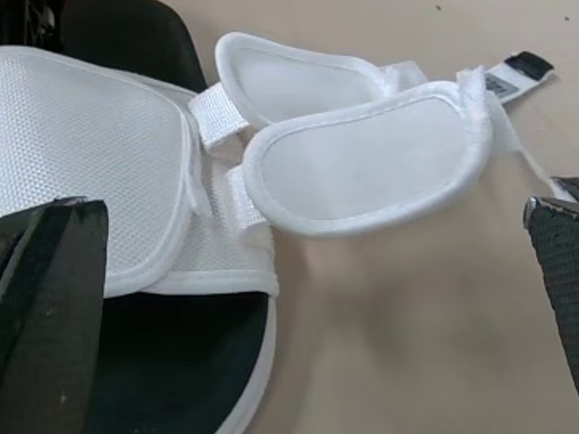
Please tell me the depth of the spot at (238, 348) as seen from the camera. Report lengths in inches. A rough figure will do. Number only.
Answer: 7
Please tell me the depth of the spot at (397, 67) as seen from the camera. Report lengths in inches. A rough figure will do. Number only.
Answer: 10
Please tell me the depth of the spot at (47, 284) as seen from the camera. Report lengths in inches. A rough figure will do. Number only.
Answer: 3
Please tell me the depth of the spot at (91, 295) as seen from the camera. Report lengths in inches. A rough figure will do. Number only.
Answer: 3
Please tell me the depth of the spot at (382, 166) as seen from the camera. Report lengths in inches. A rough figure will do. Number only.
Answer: 7
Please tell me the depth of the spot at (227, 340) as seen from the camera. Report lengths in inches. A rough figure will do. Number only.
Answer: 7
